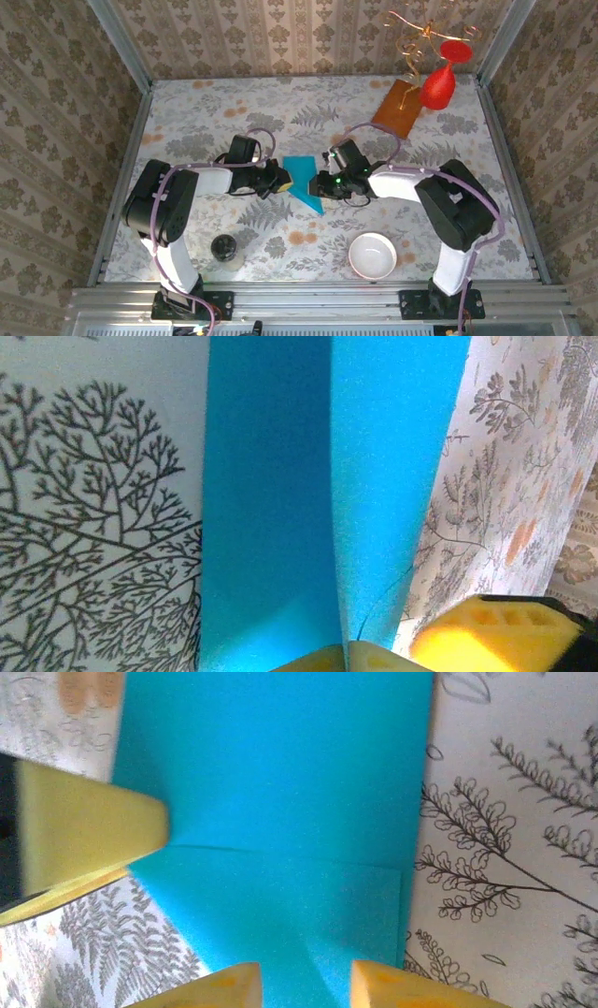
gripper-frame vertical shift to the paper at pixel 317,449 = Up: 48 mm
the paper at pixel 317,449 offset left or right of the gripper = Left: 7 mm
forward distance from the jaw tips along the tool axis to the paper at pixel 317,449 = 9 mm
